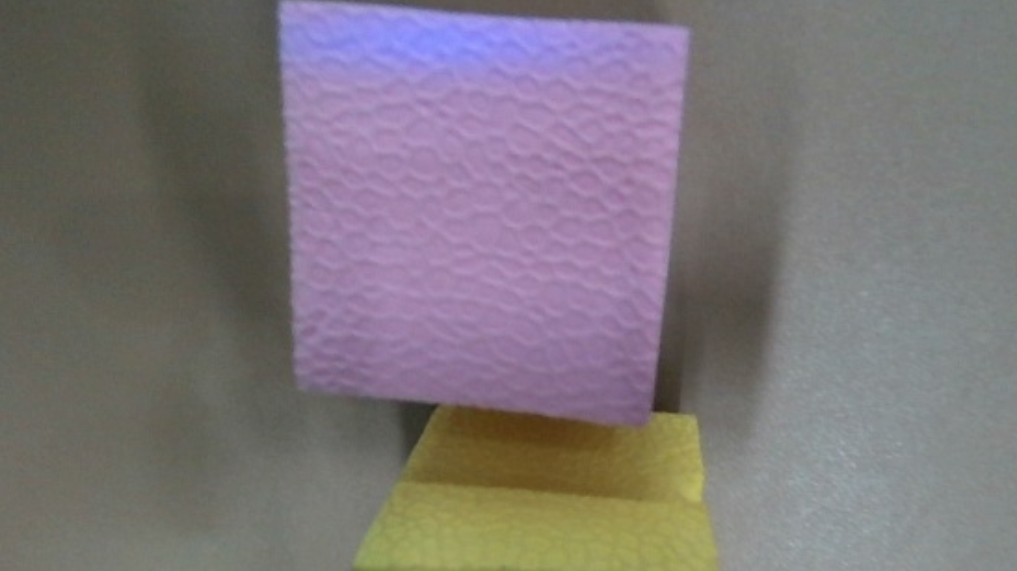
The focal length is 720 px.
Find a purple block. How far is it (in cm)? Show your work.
Pixel: (486, 160)
Endpoints: (457, 403), (484, 17)
Apparent span = sqrt((484 - 457)^2 + (403 - 17)^2) = 387 px
True span ≈ 5.7 cm
Distance = focal length * true span / apparent span = 720 * 5.7 / 387 = 10.6 cm
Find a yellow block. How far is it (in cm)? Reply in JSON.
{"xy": [534, 564], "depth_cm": 11.2}
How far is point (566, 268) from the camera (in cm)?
10.7
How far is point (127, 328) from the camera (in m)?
0.190
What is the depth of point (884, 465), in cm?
17.7
